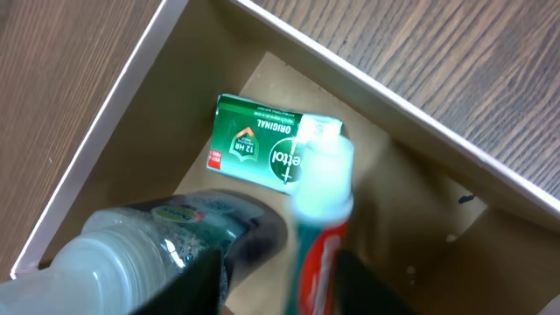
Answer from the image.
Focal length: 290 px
between the spot at pixel column 187, row 89 and the spot at pixel column 543, row 296 which is further from camera
Answer: the spot at pixel column 187, row 89
I'm wondering how far the spot at pixel column 520, row 140 is from the spot at pixel column 197, row 183.
Answer: 0.223 m
How far is the spot at pixel column 197, row 183 from me, looking through this camera?
Answer: 0.232 m
Estimate the distance that separates the spot at pixel column 144, row 27 and the spot at pixel column 543, row 296.
Answer: 0.312 m
What's the spatial distance between the spot at pixel column 47, row 251 and the spot at pixel column 122, row 82?
Answer: 0.109 m
How much deeper does the spot at pixel column 520, row 140 sit in the image than the spot at pixel column 122, row 82?
Answer: 0.036 m
Is the spot at pixel column 144, row 27 in excess of 0.2 m from the lens? Answer yes or no.
Answer: yes
